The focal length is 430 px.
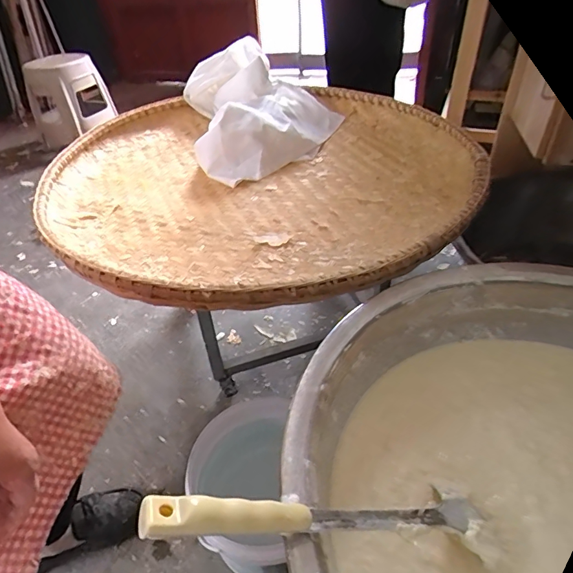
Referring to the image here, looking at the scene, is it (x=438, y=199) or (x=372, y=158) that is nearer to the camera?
(x=438, y=199)

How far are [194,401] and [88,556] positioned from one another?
312mm

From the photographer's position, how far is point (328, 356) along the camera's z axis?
18.25 inches

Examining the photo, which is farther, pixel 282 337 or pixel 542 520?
pixel 282 337

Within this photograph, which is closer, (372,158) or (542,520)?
(542,520)

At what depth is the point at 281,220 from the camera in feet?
2.350

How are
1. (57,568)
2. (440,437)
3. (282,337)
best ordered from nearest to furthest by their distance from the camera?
(440,437), (57,568), (282,337)

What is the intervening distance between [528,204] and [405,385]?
0.761 metres

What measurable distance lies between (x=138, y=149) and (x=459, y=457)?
901 millimetres

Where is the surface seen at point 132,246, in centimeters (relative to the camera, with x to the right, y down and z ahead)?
(-24.7, -6.5, 68.8)

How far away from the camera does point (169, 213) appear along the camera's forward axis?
764 millimetres

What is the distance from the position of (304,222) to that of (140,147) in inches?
20.20

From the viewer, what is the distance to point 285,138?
875 millimetres

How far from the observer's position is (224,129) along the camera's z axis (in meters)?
0.836

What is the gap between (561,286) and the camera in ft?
1.743

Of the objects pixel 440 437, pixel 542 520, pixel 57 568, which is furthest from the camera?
pixel 57 568

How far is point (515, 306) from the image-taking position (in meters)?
0.560

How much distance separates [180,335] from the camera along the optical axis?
1.053 m

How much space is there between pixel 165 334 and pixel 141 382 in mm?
144

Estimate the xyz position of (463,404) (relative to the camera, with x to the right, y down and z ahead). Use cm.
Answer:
(21.1, 14.1, 51.1)

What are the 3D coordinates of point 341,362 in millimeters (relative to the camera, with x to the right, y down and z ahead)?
(60, 83, 466)

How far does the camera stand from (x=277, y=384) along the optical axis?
3.009 feet

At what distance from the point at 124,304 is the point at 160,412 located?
364 millimetres
